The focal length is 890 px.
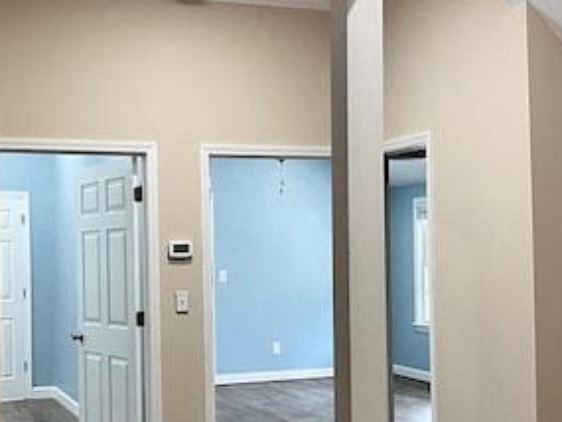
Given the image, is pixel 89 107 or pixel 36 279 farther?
pixel 36 279

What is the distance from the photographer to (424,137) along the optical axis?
16.0 ft

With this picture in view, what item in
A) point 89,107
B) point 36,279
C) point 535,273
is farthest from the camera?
point 36,279

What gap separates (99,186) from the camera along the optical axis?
5514 millimetres

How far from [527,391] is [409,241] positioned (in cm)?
610

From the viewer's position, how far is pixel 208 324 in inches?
201

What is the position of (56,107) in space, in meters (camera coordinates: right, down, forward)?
(-1.22, -0.56, 4.77)

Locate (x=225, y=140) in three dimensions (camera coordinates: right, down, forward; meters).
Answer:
(-0.32, -0.40, 5.18)

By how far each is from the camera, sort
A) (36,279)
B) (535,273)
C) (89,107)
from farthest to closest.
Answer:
(36,279) → (89,107) → (535,273)

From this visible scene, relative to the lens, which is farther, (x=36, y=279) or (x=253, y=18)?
(x=36, y=279)

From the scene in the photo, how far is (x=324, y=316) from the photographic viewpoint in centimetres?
993

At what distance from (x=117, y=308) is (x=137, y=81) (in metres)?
1.33

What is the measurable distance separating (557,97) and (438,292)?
1184 millimetres

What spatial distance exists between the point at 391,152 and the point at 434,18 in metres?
0.84

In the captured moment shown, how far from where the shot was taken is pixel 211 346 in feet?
17.1

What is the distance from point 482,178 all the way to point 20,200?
18.2ft

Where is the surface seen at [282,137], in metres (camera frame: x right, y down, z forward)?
(0.01, -0.44, 5.32)

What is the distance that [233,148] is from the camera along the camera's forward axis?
17.0ft

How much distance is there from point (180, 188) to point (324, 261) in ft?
17.1

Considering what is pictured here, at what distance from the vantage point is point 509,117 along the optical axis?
424cm

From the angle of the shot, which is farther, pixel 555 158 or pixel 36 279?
pixel 36 279

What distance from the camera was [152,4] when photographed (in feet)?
16.5

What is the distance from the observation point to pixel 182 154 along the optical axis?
16.7ft
